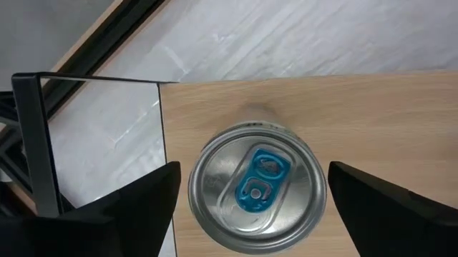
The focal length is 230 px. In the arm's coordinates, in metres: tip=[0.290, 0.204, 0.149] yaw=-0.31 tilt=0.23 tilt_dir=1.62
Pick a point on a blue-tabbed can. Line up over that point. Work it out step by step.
Blue-tabbed can: pixel (255, 186)
Going straight down, the gripper lands at: (252, 171)
Offset right in the picture ≈ 0.002 m
Offset up in the picture ≈ 0.001 m
Picture right, in the arm's axes = (cos(yaw), sin(yaw)) = (cos(-0.31), sin(-0.31)) = (0.952, -0.305)
Picture up, in the arm's axes = (-sin(yaw), cos(yaw)) = (0.305, 0.952)
Move = offset right × picture right + offset up × picture up = 0.002 × (0.952, -0.305) + 0.001 × (0.305, 0.952) = (0.002, 0.000) m
Goal = tip + move = (0.290, 0.204) + (0.002, 0.000) = (0.292, 0.204) m
Length of the move = √(0.002² + 0.000²) = 0.002 m
Already lined up (within 0.02 m)? 0.002 < 0.02, so yes
